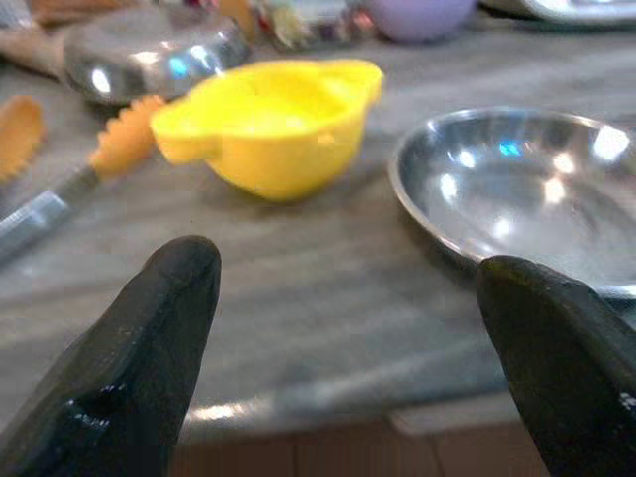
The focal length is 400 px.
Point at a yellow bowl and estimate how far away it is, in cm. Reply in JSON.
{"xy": [273, 118], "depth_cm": 27.7}
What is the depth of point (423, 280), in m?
0.189
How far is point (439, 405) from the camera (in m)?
0.153
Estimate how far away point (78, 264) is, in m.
0.211
